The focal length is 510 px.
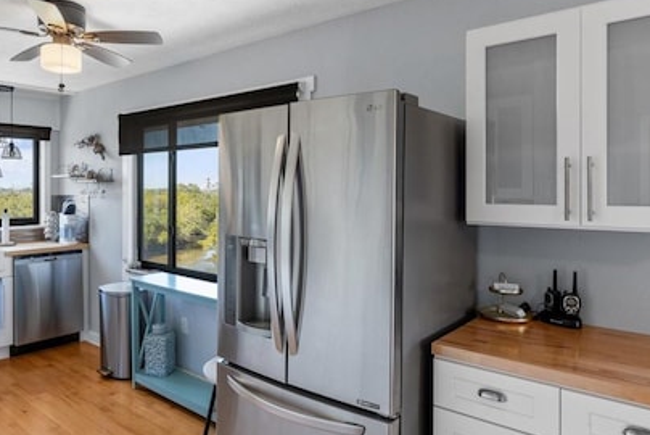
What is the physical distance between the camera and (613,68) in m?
1.94

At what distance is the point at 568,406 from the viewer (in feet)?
5.62

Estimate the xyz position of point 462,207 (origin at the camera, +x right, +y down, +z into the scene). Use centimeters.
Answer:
(58, -5, 229)

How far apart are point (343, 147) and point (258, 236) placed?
0.54 meters

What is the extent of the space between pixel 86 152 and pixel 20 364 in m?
1.98

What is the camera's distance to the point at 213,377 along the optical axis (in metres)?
2.71

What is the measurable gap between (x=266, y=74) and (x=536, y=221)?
6.23 ft

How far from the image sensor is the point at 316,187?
6.35 ft

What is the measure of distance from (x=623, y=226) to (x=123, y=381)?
3.36 metres

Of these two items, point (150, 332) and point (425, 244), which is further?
point (150, 332)

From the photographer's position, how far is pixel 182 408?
133 inches

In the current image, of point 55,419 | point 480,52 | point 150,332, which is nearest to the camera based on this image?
point 480,52

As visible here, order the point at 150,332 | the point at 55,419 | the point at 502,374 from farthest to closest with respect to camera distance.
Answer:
the point at 150,332 → the point at 55,419 → the point at 502,374

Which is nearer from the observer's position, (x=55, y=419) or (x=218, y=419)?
(x=218, y=419)

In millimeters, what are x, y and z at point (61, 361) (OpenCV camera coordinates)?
(-2212, 1214, 4048)

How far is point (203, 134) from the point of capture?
3.63 metres

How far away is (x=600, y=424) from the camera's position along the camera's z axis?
1670 mm

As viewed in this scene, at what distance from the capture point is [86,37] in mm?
2447

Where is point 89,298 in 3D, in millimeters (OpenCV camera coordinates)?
(-2246, 777, 4593)

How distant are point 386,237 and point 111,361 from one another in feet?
9.45

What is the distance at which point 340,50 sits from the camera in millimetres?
2884

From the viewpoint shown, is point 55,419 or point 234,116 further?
point 55,419

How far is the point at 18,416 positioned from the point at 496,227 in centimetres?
306
